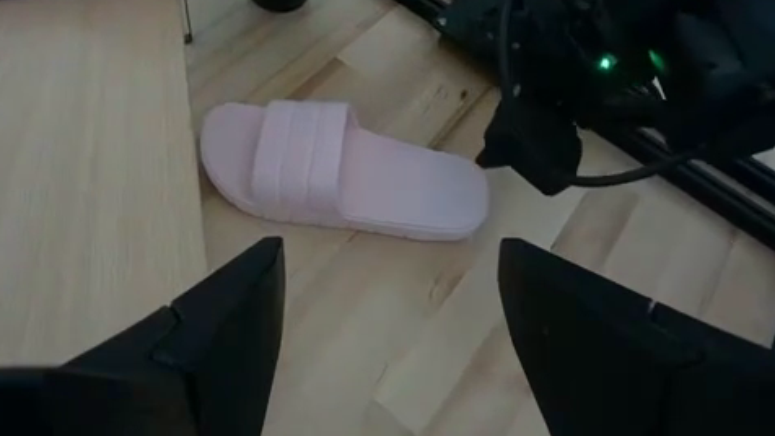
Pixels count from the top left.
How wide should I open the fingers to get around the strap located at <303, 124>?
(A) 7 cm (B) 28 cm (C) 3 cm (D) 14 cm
A

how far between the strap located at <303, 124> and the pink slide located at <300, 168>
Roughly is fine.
4 cm.

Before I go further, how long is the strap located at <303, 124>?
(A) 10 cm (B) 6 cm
A

